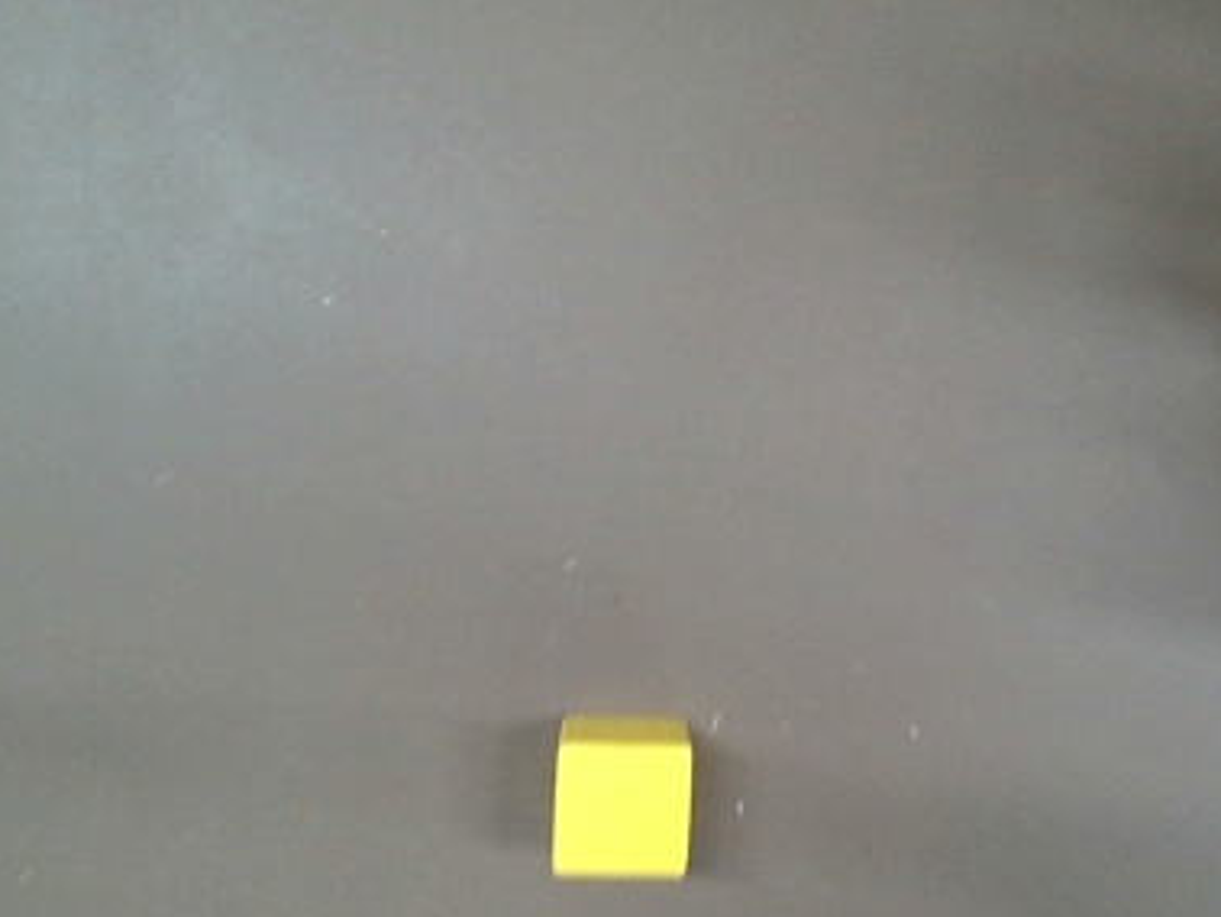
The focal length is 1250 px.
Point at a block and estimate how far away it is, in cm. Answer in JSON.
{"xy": [625, 799], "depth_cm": 45.8}
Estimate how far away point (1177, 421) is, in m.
0.508
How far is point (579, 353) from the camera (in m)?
0.499
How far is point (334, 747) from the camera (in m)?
0.504
